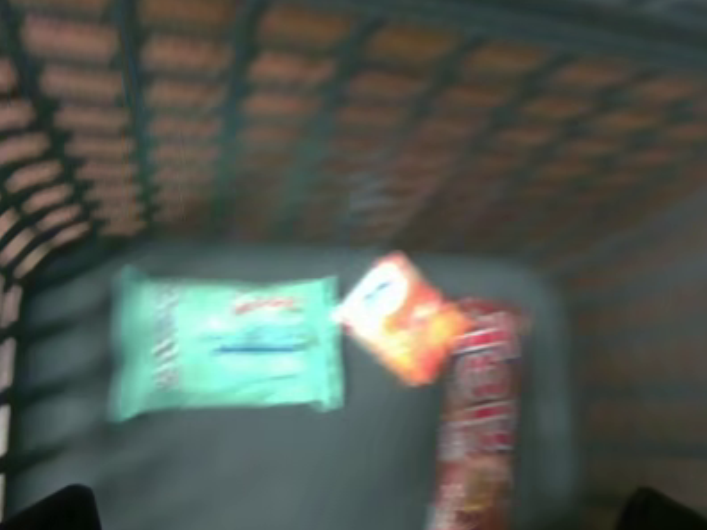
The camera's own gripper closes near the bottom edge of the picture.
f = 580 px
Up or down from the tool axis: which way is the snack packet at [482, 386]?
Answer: down
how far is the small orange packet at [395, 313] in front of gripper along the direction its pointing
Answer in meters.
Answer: 0.264 m
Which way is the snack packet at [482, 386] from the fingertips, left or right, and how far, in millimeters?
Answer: right: 86 mm
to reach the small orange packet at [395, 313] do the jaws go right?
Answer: yes
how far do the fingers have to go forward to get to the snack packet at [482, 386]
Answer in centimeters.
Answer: 25.9 cm
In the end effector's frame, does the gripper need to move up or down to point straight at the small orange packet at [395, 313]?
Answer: down
